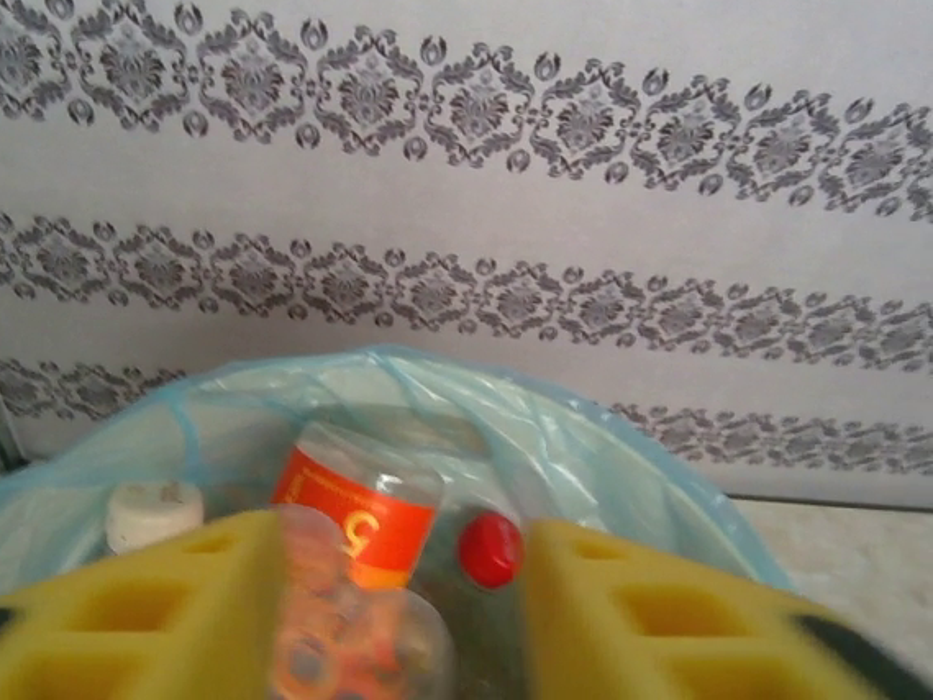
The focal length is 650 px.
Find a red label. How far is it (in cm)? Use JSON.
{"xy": [384, 528], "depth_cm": 22.5}
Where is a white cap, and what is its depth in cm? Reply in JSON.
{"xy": [148, 512], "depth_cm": 23.0}
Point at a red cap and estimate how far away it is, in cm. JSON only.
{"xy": [491, 543], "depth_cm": 28.4}
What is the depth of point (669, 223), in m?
0.40
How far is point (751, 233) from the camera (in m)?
0.41
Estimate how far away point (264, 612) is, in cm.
8.2
